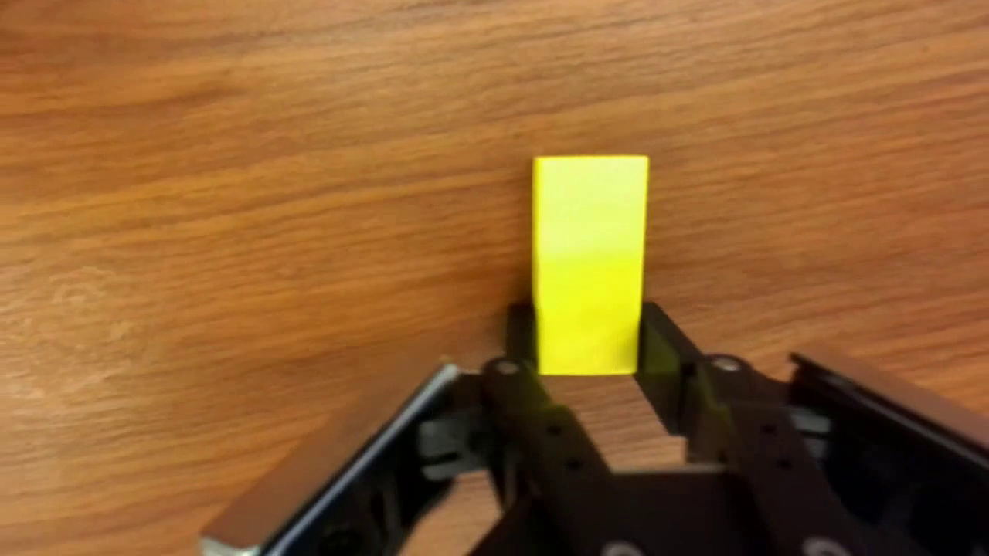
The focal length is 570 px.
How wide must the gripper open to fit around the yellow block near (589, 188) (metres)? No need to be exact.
About 0.03 metres
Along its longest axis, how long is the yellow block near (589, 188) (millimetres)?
About 59 millimetres
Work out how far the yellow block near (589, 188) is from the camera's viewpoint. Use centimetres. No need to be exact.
About 15 centimetres
